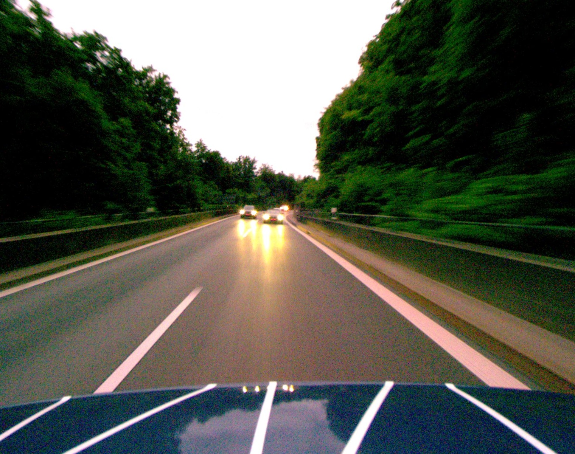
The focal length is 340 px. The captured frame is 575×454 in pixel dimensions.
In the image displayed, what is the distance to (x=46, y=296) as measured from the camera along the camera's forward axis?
21.5 feet

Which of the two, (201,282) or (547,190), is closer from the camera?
(201,282)

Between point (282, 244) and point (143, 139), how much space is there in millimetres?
37542

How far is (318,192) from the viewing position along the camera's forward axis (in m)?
44.7

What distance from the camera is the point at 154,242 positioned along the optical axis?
1526 centimetres

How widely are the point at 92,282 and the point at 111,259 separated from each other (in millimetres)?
3393

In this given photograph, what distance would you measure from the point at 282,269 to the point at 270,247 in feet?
16.5

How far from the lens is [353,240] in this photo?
1262 centimetres

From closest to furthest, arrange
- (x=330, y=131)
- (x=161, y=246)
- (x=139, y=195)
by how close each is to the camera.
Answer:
1. (x=161, y=246)
2. (x=139, y=195)
3. (x=330, y=131)

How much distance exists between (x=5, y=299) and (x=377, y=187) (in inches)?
795

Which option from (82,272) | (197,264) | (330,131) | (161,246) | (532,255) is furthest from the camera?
(330,131)

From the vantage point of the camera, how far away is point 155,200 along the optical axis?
3827 cm

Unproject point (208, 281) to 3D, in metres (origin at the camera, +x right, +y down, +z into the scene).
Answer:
(-1.80, 1.23, 7.76)

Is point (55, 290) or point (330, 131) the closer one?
point (55, 290)

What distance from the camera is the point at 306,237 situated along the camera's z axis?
19.1 metres

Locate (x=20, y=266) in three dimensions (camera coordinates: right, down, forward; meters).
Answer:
(-6.36, 0.94, 7.97)

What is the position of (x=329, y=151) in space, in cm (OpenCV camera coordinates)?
(674, -1244, 5659)

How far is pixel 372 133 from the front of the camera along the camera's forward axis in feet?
136

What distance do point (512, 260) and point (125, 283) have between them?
10151 mm

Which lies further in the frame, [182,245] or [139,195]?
[139,195]

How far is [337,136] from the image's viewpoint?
178ft

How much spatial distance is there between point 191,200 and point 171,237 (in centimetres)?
3305

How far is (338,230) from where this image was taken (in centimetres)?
1570
